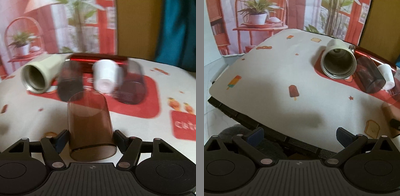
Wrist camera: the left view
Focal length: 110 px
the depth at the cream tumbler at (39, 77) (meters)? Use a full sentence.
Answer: The range from the camera to the cream tumbler at (39, 77) is 0.302 meters.
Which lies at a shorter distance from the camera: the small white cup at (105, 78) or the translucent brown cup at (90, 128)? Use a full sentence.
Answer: Between the small white cup at (105, 78) and the translucent brown cup at (90, 128), the lens is nearest to the translucent brown cup.
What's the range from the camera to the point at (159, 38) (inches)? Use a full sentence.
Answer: Relative to the camera, the point at (159, 38) sits at a depth of 14.3 inches.
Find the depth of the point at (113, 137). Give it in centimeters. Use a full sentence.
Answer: The z-distance from the camera to the point at (113, 137) is 11.6 centimeters.
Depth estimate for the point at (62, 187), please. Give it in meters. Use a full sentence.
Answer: Along the camera's viewing axis, the point at (62, 187) is 0.036 meters out.
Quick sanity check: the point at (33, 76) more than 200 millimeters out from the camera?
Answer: yes
